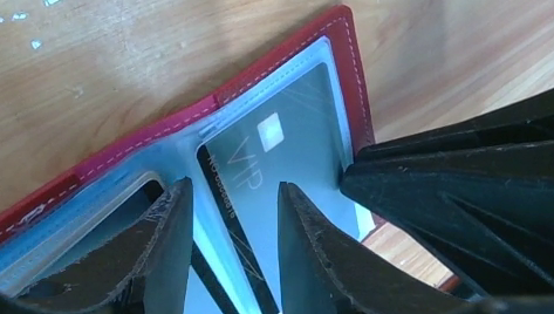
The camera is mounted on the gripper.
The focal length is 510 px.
(1) How far from the camera would you say the point at (209, 2) is?
A: 0.072 metres
B: 0.140 metres
Solution: B
(2) what depth is the point at (220, 216) at
A: 0.163 metres
B: 0.105 metres
Solution: A
(3) What's the depth of the point at (303, 16) in this frame?
A: 0.091 metres
B: 0.051 metres
C: 0.291 metres
D: 0.163 metres
Solution: D
(4) Let me know whether the point at (123, 52) is farther from the camera than 0.09 metres.
A: No
B: Yes
Solution: B
(5) How far away from the viewer does the point at (371, 171) sit?
A: 0.367 metres
B: 0.177 metres
Solution: B
(6) I'd like the distance from the camera to the point at (512, 239).
A: 0.110 metres
B: 0.160 metres
Solution: B
(7) Length of the straight line joining the point at (371, 171) and the point at (220, 216)?
A: 0.033 metres
B: 0.054 metres
Solution: B
(8) How far off is the point at (179, 107) from whoever took this picture?
A: 0.147 metres
B: 0.281 metres
C: 0.538 metres
D: 0.077 metres
Solution: A
